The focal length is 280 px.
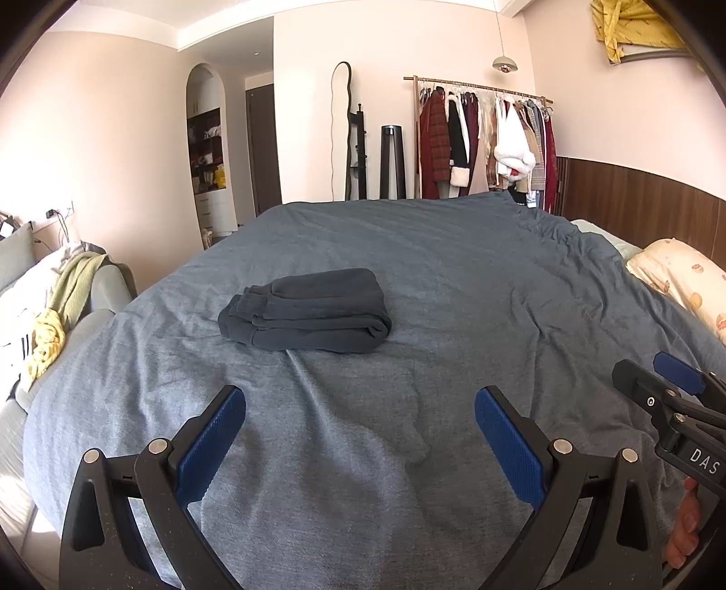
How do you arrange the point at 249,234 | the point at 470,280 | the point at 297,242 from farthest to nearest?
the point at 249,234, the point at 297,242, the point at 470,280

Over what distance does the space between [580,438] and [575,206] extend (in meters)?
1.674

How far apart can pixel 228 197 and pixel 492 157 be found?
296.4cm

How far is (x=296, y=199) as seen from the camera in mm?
2010

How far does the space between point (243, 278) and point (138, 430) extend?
469 mm

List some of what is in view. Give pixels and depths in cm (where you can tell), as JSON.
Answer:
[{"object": "dark navy folded fleece pants", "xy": [305, 313], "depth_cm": 43.4}, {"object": "green throw", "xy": [76, 291]}]

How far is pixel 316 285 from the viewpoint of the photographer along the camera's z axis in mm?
503

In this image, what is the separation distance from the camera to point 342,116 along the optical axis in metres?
1.567

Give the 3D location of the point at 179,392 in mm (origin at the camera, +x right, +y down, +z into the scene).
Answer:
(-248, 114, 311)

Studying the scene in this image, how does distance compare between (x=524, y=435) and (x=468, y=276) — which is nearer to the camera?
(x=524, y=435)

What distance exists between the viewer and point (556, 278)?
630 millimetres

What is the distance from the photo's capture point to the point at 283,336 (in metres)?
0.420

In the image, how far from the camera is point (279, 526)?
16.5 centimetres

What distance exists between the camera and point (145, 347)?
39.8 centimetres

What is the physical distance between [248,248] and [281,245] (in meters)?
0.117

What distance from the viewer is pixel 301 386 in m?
0.343

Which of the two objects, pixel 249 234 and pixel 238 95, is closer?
pixel 249 234

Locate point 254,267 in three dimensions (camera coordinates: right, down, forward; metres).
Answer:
(-0.293, -0.113, 0.723)
